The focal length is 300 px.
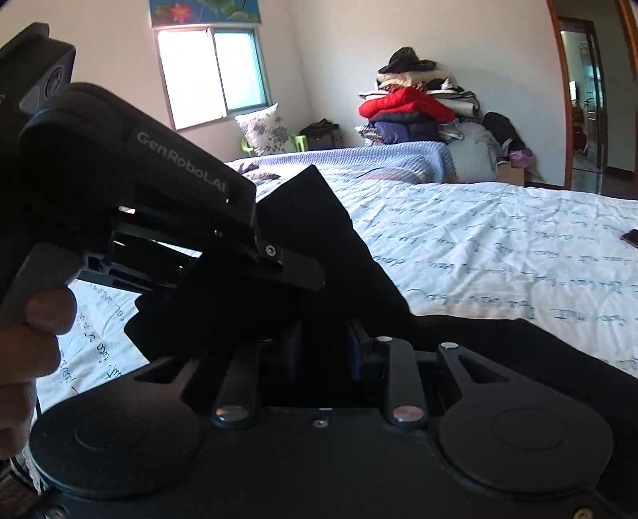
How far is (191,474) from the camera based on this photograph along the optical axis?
3.7 centimetres

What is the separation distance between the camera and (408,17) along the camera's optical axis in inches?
76.52

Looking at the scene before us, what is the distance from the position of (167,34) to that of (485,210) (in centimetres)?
277.2

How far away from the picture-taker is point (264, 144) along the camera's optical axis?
2.452m

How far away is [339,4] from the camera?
7.279ft

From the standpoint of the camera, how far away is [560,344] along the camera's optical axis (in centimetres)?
19.4

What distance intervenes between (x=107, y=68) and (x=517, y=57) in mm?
3262

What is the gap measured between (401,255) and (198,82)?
2.568 m

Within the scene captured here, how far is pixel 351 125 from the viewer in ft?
9.490

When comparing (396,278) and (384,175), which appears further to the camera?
(384,175)

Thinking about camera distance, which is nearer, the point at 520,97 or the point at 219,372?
the point at 219,372

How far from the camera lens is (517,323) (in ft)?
0.775

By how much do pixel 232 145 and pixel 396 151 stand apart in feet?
5.710

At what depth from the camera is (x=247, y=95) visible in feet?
8.265

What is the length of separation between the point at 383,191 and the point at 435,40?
2.280m

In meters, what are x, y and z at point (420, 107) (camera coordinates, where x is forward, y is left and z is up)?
(1.819, -0.693, 1.065)

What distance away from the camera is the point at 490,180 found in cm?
187.8

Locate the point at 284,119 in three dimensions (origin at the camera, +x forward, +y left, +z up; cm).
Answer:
(286.4, 39.5, 146.6)

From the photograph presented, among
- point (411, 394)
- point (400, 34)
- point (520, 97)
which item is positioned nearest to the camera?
point (411, 394)

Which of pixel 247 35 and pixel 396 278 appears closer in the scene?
pixel 396 278

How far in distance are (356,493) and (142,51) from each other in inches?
108.77

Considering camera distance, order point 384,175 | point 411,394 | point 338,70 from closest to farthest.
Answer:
point 411,394, point 384,175, point 338,70

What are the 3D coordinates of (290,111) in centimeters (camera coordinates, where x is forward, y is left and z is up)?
(290.2, 34.0, 158.4)
